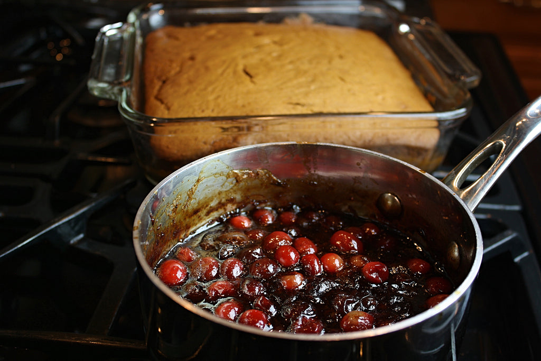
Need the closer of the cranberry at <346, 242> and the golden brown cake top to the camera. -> the cranberry
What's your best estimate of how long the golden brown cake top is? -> 18.0 cm
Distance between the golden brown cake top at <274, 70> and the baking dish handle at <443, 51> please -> 12.2 cm
